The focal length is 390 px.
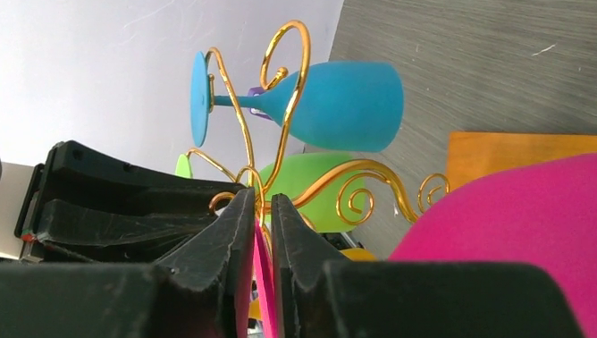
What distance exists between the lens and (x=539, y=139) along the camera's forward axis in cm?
39.7

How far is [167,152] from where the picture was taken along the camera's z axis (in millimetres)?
841

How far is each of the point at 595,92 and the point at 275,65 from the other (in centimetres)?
59.1

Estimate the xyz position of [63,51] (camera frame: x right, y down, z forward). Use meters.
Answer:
(-0.431, -0.215, 0.661)

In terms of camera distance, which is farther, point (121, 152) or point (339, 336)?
point (121, 152)

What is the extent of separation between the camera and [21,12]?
1.993 ft

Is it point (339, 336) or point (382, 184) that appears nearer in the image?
point (339, 336)

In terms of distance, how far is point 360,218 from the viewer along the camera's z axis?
0.319 m

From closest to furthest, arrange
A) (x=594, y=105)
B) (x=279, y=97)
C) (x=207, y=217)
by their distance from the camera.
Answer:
(x=207, y=217)
(x=279, y=97)
(x=594, y=105)

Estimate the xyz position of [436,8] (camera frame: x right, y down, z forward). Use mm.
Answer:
(190, -222, 539)

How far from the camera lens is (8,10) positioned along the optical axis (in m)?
0.599

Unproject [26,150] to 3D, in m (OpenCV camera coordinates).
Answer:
(-0.539, -0.036, 0.718)

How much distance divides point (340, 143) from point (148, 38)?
54.6cm

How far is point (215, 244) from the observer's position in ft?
0.285

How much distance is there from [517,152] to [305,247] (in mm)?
400

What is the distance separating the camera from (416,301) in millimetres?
33

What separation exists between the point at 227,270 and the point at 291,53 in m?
0.815

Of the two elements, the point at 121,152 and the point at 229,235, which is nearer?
the point at 229,235

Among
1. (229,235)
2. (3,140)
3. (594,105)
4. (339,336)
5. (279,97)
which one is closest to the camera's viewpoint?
(339,336)

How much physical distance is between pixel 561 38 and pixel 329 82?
256 mm

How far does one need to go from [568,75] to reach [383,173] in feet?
0.750

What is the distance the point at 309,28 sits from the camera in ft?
2.730

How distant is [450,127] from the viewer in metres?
0.518
